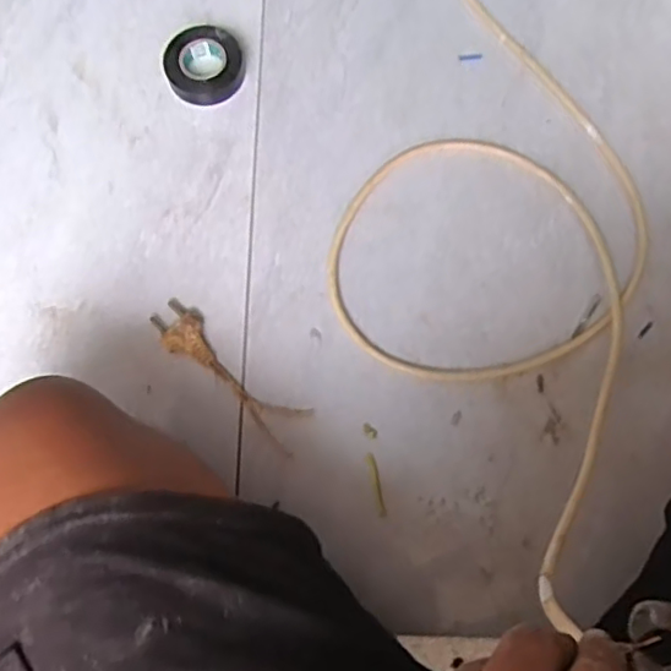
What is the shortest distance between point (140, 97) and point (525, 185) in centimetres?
33.2

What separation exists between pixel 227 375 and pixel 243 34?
30.3 cm

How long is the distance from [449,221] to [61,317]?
316 mm

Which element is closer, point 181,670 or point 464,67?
point 181,670

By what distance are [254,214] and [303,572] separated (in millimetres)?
293

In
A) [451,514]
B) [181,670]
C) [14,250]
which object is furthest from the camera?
[14,250]

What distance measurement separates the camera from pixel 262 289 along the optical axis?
55.1 centimetres

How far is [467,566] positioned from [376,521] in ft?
0.231

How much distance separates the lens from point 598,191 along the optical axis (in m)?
0.570

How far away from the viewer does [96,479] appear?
36.8cm

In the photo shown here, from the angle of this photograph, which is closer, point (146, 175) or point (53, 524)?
point (53, 524)

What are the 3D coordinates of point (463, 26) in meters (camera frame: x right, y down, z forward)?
(0.111, -0.269, 0.612)

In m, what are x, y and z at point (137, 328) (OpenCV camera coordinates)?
(-0.153, -0.005, 0.542)

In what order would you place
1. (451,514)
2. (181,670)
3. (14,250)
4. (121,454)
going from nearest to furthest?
(181,670) < (121,454) < (451,514) < (14,250)

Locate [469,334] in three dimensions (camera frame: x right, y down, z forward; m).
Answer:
(0.103, 0.000, 0.541)

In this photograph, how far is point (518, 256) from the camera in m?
0.560

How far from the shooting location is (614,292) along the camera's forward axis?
540 mm

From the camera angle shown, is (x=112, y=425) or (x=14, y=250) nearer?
(x=112, y=425)

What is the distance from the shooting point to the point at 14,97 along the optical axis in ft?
1.966

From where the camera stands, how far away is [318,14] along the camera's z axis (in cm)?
61.7

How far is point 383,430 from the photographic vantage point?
52.2cm

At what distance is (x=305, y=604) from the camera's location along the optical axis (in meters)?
0.368

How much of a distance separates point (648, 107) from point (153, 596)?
53.8cm
